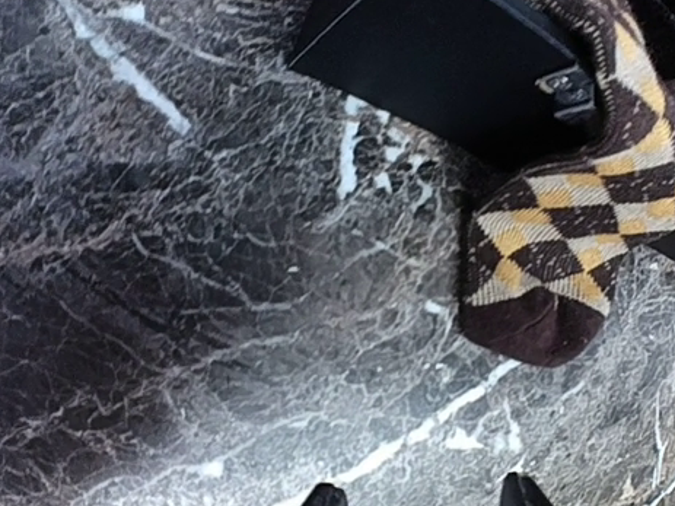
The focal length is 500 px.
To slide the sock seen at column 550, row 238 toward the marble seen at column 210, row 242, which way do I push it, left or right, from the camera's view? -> Left
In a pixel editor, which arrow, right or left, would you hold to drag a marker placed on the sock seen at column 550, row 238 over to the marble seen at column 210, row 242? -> Left
